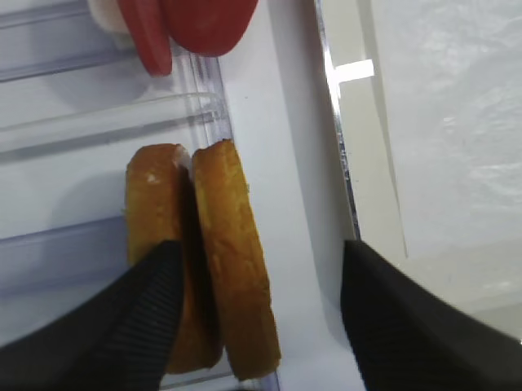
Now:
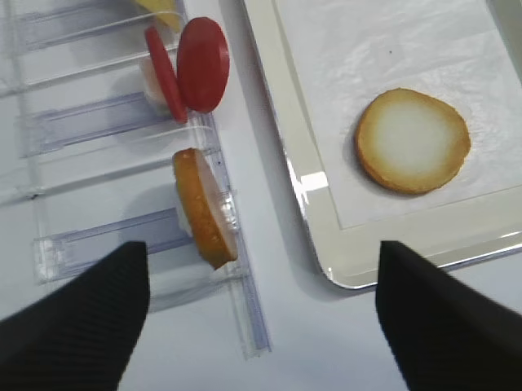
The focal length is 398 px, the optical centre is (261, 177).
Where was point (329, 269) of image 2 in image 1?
hidden
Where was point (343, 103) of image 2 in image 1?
[439, 50]
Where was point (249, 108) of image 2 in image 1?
[278, 47]
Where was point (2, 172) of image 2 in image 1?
out of view
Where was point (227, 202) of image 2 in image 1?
hidden
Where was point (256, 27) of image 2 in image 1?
out of view
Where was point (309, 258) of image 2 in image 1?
hidden
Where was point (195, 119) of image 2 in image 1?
[185, 59]
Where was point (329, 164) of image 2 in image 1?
[401, 154]
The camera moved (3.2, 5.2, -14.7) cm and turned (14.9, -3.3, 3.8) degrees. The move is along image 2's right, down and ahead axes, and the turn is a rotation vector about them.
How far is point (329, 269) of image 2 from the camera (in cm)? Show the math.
In image 1: hidden, so can't triangulate
Depth by eye ≈ 34.7 cm
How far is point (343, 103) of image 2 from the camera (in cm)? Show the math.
In image 1: (439, 50)
Lens distortion: small
Corrected for the turn = (439, 50) rotated by (-14.9, 3.3, -3.8) degrees = (452, 144)
Disparity in x = 452 - 343 = 109 px
Pixels from centre = 452 - 261 = 191 px
Depth = (focal length × move right - pixels from centre × move ahead) / disparity = (398 × 3.2 - 191 × (-14.7)) / 109 = (1273.6 - (-2807.7)) / 109 = 4081.3 / 109 = 37.4 cm
